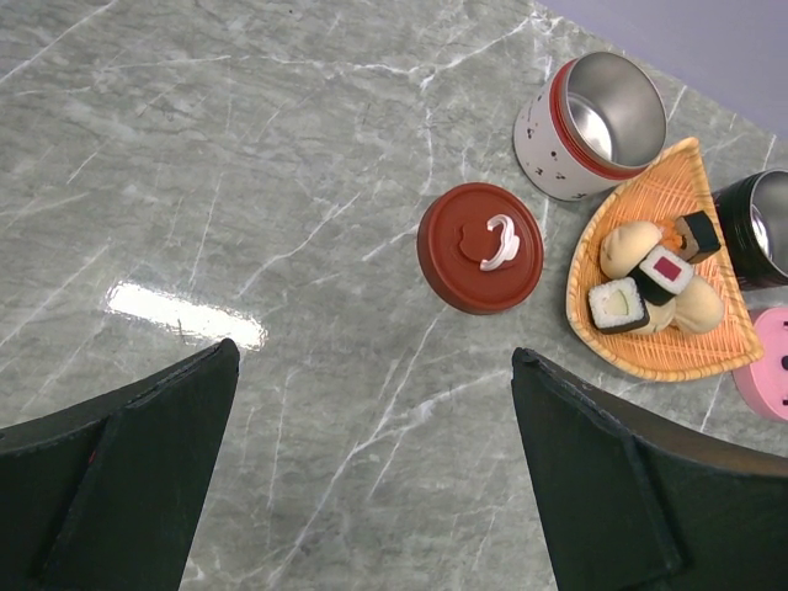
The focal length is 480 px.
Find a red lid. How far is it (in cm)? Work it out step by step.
Location: (456, 239)
Endpoints: (451, 191), (509, 307)
Span in the image = √((509 − 451)² + (307 − 191)²) = 130 px
Physical span ≈ 11.0 cm
Depth = focal length × physical span ÷ span in the image = 480 × 11.0 ÷ 130 = 40.6 cm
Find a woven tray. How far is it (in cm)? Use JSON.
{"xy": [671, 190], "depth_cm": 47.1}
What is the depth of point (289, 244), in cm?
37.6
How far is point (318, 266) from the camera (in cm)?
38.1
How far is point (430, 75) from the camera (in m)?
0.45
